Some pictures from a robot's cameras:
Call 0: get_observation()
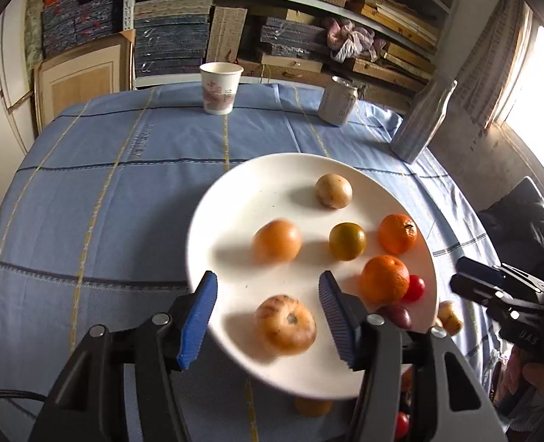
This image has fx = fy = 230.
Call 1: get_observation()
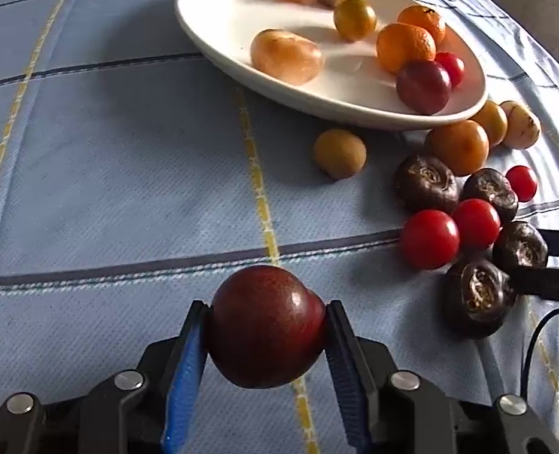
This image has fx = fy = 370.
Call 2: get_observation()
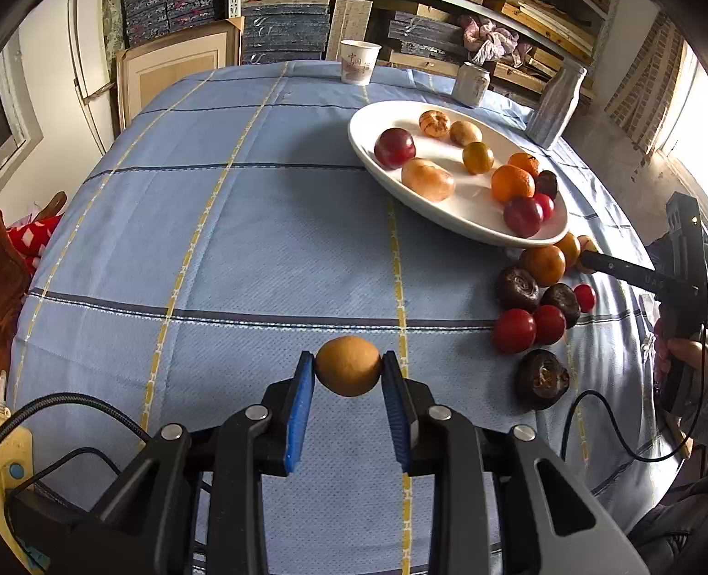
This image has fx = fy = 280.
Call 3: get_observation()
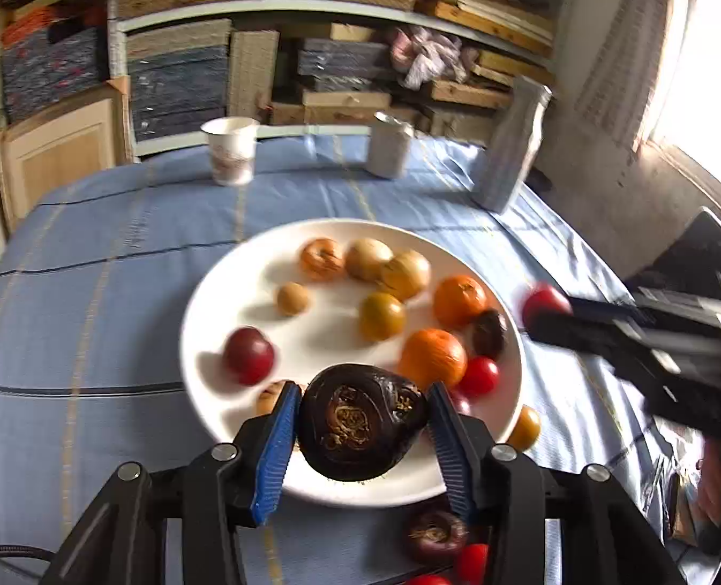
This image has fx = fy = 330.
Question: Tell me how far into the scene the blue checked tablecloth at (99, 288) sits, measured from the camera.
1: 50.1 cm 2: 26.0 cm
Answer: 2

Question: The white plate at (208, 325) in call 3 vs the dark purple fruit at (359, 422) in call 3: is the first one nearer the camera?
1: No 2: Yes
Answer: 1

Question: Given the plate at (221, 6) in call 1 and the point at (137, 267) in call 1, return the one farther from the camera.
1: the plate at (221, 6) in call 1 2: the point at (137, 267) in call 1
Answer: 1

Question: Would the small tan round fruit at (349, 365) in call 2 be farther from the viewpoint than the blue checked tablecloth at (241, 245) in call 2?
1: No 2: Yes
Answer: 1

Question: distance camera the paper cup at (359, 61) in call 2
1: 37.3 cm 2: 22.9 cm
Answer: 1

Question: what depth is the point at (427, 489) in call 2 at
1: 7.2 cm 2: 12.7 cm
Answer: 2

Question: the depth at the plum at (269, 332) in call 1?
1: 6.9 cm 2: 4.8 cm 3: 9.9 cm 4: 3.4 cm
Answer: 3

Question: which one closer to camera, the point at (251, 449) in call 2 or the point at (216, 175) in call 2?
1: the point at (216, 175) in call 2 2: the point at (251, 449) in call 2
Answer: 2

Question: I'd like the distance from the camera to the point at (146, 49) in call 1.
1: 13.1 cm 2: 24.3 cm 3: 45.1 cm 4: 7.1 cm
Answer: 2

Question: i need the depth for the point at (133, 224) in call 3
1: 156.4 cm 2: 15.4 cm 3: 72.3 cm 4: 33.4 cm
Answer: 4

